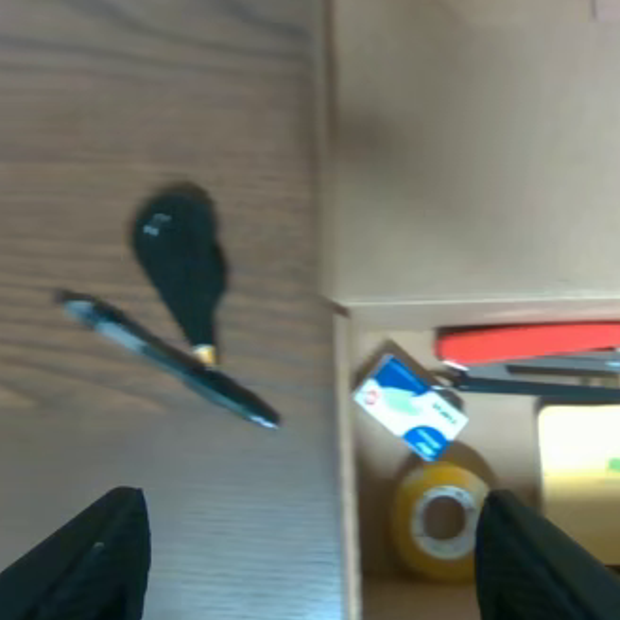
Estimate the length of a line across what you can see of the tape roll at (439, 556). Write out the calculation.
True size ≈ 5.6 cm
Edges: (427, 576), (446, 464)
Size in pixels = √((446 − 427)² + (576 − 464)²) = 114 px
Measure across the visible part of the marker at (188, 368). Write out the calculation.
True size ≈ 14.5 cm
Edges: (57, 291), (279, 422)
Size in pixels = √((279 − 57)² + (422 − 291)²) = 258 px
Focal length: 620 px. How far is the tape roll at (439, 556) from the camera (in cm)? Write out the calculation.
Depth = focal length × true size / size in pixels = 620 × 5.6 / 114 = 30.5 cm
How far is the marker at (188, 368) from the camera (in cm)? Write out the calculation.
Depth = focal length × true size / size in pixels = 620 × 14.5 / 258 = 34.8 cm
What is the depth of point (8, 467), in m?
0.337
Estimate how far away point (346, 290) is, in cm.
23.6
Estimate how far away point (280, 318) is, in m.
0.341
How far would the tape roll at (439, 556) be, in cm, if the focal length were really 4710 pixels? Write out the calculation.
Depth = focal length × true size / size in pixels = 4710 × 5.6 / 114 = 231.4 cm
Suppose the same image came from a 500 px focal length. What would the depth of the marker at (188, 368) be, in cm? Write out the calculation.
Depth = focal length × true size / size in pixels = 500 × 14.5 / 258 = 28.1 cm
